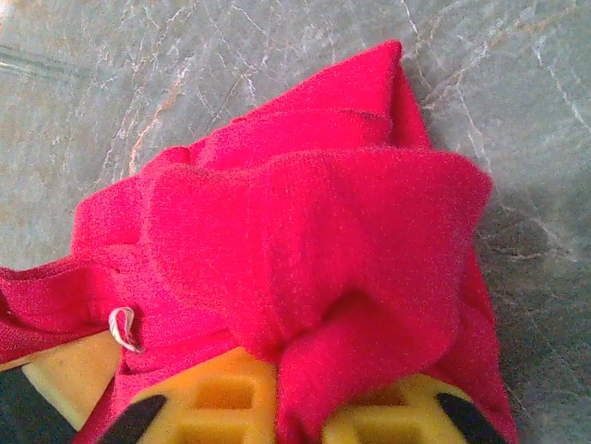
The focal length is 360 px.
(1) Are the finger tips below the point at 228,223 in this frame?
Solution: Yes.
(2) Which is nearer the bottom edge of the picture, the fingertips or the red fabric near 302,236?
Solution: The fingertips.
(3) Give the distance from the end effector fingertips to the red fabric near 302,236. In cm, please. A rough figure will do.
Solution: ~5 cm.
